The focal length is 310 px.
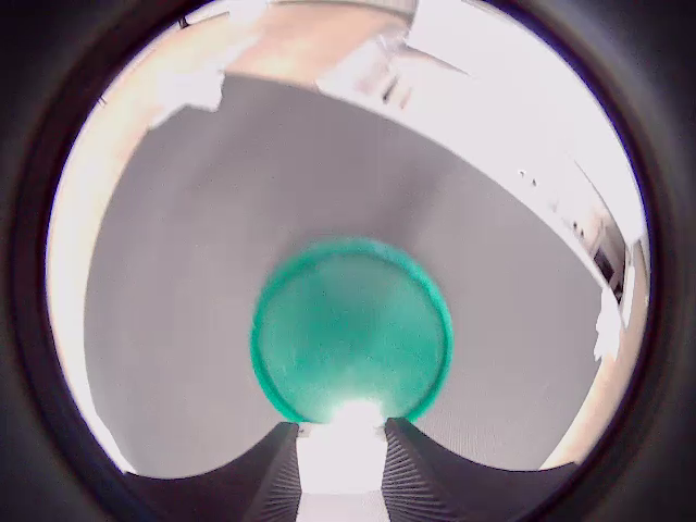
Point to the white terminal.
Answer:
[342,451]

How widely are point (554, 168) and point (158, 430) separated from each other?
36.0 centimetres

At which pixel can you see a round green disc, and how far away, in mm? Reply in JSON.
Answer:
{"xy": [349, 332], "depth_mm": 125}

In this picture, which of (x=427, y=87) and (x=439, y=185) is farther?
(x=427, y=87)

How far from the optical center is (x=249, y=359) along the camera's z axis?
12.5 centimetres

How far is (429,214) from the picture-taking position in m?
0.132

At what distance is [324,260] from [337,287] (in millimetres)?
12

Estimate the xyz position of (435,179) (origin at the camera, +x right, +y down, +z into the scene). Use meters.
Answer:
(0.039, -0.041, 0.133)

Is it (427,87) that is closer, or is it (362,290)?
(362,290)

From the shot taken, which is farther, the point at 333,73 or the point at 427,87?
the point at 427,87

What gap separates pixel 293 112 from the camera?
0.136m

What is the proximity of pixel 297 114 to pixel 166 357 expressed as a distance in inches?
5.69

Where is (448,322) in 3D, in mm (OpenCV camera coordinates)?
(40, 22, 121)

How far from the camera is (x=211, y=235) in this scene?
130mm

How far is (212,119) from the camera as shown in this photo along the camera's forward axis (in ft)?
0.447

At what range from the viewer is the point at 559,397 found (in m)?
0.123

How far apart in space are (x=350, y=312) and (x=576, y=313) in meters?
0.139

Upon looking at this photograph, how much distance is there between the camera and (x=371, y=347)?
125 millimetres

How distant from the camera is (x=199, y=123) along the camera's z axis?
0.136 meters
